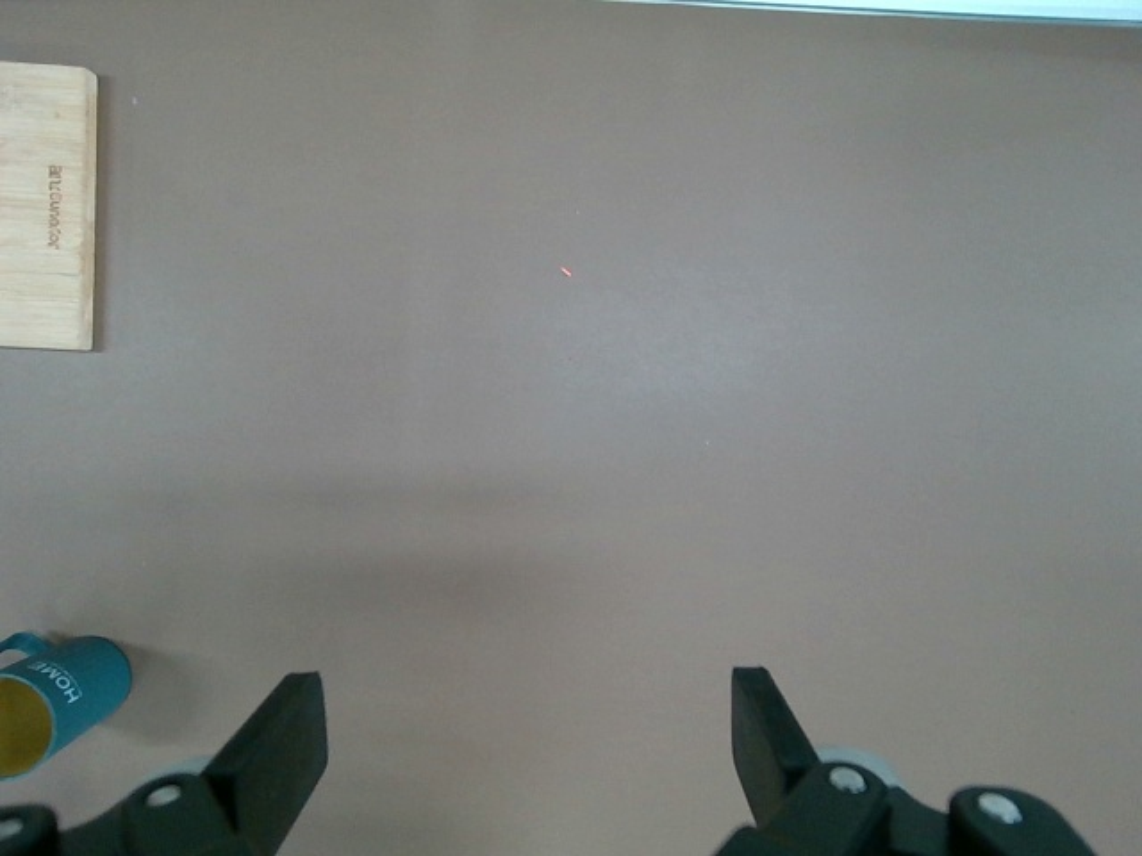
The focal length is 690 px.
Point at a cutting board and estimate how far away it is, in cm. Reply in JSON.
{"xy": [45, 204], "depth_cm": 57.9}
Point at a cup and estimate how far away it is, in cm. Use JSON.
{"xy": [45, 701], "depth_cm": 52.0}
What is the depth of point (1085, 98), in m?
0.60
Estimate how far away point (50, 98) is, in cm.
57.8
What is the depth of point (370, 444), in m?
0.61
